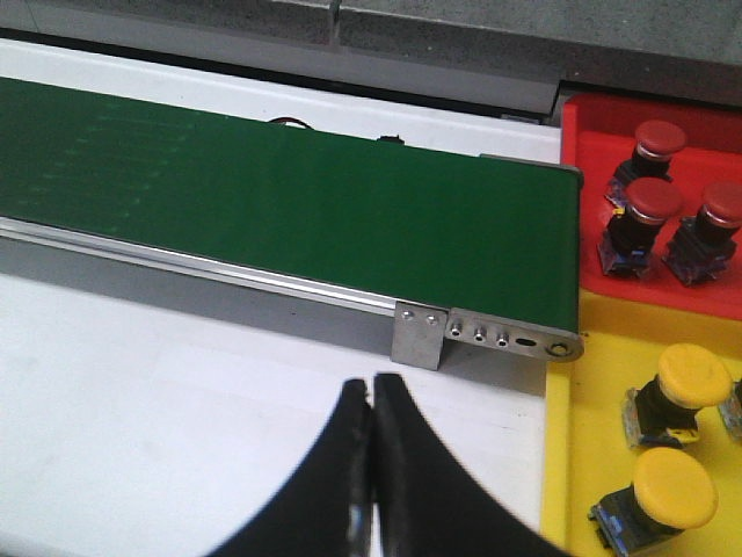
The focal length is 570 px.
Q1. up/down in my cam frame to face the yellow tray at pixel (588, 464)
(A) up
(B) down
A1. B

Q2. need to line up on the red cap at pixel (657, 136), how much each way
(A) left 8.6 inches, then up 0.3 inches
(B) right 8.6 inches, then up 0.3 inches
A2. B

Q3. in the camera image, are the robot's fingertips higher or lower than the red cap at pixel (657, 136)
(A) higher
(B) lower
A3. B

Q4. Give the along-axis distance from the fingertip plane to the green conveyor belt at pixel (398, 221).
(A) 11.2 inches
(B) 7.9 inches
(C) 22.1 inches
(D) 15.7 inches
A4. A

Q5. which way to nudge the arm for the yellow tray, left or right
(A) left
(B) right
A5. B

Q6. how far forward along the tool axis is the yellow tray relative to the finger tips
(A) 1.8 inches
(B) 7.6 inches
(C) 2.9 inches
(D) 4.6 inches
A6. B

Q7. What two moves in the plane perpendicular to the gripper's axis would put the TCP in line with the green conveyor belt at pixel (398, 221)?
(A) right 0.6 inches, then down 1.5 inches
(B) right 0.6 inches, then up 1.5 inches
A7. A

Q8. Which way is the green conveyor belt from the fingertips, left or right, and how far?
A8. right 0.6 inches

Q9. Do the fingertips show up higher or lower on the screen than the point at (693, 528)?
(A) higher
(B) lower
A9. A

